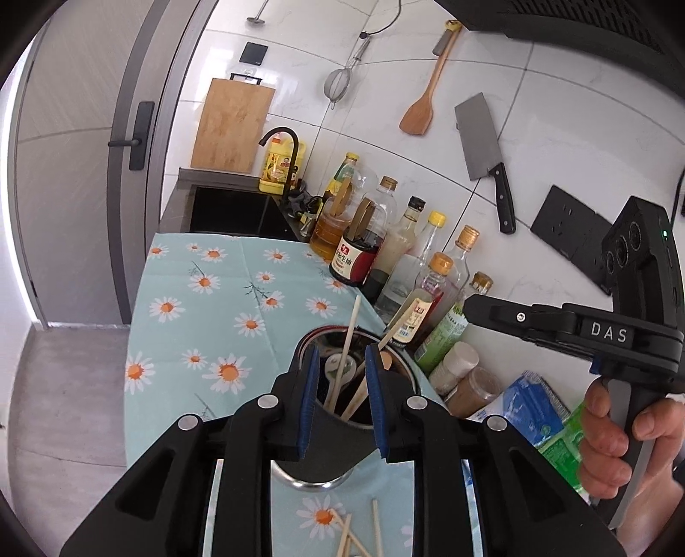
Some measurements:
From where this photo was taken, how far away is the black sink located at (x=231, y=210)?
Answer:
0.951 meters
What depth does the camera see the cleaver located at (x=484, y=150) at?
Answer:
0.389 meters
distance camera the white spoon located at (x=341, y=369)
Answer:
0.242 meters
